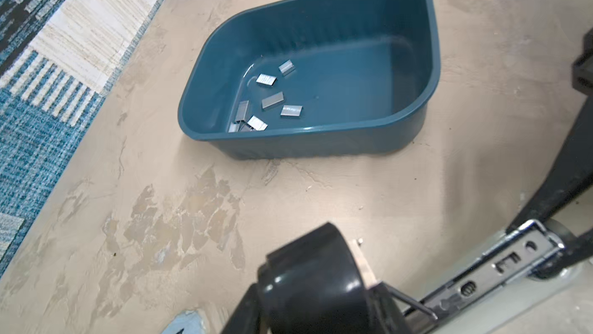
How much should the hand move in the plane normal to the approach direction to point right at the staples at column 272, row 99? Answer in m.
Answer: Left by 0.047 metres / down by 0.024 metres
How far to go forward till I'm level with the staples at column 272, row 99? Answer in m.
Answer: 0.251 metres
